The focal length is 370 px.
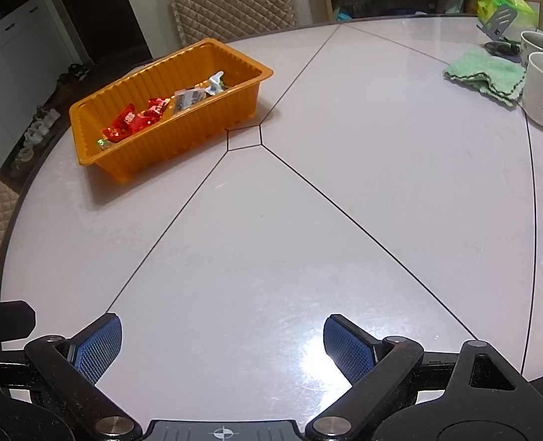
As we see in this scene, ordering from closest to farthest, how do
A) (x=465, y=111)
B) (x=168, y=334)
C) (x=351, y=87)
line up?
(x=168, y=334) < (x=465, y=111) < (x=351, y=87)

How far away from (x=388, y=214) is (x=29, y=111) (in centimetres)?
272.6

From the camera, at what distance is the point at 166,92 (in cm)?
58.3

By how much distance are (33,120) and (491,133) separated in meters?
2.75

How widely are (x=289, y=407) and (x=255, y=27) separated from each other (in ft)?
4.20

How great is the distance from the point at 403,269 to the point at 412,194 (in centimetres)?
9.3

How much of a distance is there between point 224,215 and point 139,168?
0.16 m

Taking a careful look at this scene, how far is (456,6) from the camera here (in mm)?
1104

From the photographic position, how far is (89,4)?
2.49 m

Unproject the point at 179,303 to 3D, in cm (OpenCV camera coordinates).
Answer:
(-8.6, 7.8, 33.5)

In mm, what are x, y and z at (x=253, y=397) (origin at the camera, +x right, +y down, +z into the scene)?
(-11, 138, 267)

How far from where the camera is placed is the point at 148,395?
0.28 metres

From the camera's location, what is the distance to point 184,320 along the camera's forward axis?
0.32m

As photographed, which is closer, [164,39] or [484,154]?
[484,154]

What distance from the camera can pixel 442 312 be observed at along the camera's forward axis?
0.29m

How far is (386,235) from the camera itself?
0.35 meters

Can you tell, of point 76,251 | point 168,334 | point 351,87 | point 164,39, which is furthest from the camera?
point 164,39

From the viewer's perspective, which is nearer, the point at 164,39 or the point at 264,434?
the point at 264,434

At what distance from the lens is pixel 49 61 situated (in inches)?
95.30

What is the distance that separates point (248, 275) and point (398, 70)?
0.42m

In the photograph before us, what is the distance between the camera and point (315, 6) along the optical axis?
4.144 ft

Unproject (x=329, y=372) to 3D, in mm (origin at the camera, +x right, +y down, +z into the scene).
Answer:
(48, 118, 271)

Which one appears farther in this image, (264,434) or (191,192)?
(191,192)
